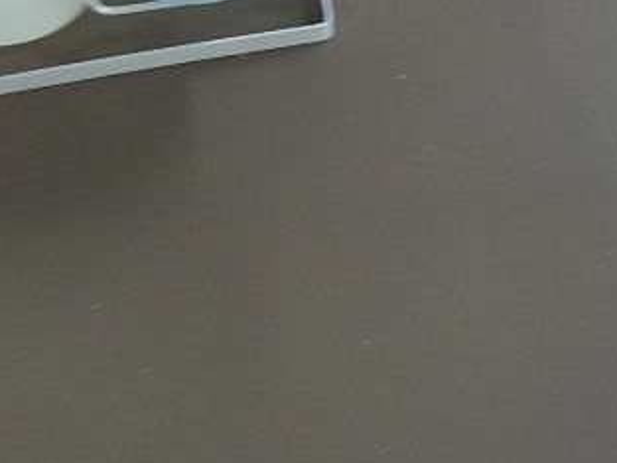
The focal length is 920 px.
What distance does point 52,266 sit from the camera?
0.393 meters

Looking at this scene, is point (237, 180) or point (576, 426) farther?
point (237, 180)

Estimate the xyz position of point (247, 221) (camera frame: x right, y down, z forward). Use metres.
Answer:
(-0.026, -0.004, 0.394)

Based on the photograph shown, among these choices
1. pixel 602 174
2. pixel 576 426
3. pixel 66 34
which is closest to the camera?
pixel 576 426

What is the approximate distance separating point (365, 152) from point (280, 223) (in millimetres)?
48

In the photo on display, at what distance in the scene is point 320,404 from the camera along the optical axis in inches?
14.71

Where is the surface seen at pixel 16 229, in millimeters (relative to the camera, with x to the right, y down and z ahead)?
(-120, -1, 397)

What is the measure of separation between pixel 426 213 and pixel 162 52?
13.6 cm

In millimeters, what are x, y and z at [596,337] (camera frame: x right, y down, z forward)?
(119, 45, 375)

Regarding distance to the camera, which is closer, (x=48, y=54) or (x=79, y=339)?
(x=79, y=339)

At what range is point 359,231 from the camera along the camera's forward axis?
390 millimetres

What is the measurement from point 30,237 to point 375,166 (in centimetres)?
14.7

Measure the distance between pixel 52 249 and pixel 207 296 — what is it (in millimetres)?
68

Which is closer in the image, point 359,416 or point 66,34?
point 359,416

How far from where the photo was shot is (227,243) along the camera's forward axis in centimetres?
39.2

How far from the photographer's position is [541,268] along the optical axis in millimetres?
383

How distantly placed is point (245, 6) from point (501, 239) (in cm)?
15.7

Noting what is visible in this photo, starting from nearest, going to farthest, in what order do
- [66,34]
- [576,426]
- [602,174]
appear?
1. [576,426]
2. [602,174]
3. [66,34]

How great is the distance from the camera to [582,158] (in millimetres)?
395

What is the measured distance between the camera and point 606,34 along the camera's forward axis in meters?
0.409

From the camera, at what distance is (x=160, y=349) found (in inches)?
15.04

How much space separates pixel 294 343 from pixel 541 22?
18.4cm

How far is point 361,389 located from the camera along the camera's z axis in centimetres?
37.4
